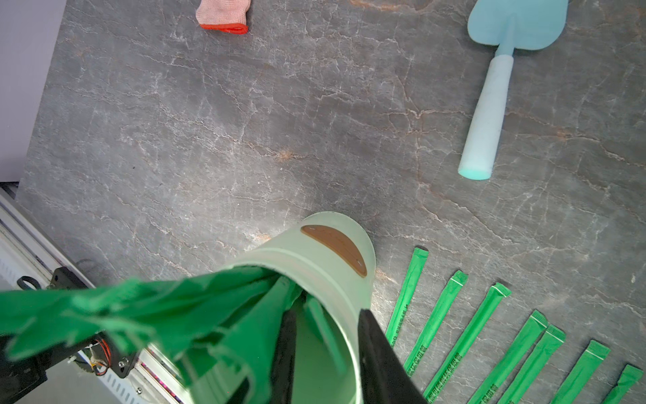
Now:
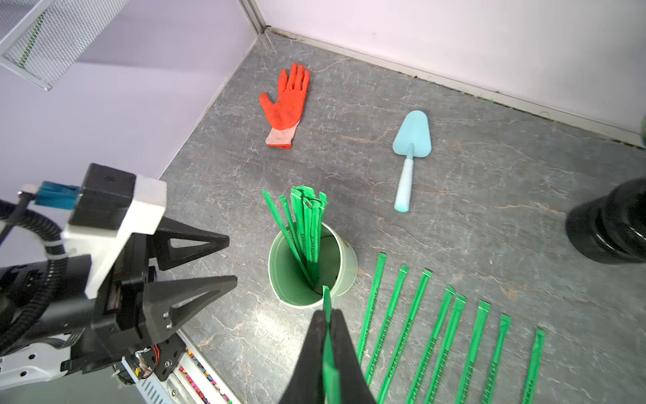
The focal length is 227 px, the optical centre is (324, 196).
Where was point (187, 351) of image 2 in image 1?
[145, 348]
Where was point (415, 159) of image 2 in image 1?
[517, 55]
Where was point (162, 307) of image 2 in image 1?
moved
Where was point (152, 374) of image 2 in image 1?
[109, 369]
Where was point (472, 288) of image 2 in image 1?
[580, 319]
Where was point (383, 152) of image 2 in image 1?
[442, 39]
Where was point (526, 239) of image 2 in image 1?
out of view
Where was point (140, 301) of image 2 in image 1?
moved
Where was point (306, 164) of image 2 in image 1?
[280, 69]
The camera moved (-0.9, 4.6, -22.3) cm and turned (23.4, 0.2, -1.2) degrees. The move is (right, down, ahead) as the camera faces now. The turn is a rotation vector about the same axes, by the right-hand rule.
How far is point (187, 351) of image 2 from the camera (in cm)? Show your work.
Match in image 1: (145, 348)
Lens distortion: small, but non-square pixels can throw off triangulation
Depth ~ 46.7 cm
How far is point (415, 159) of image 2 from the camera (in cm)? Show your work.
Match in image 1: (517, 55)
Lens distortion: small, but non-square pixels can throw off triangulation
Depth ~ 46.3 cm
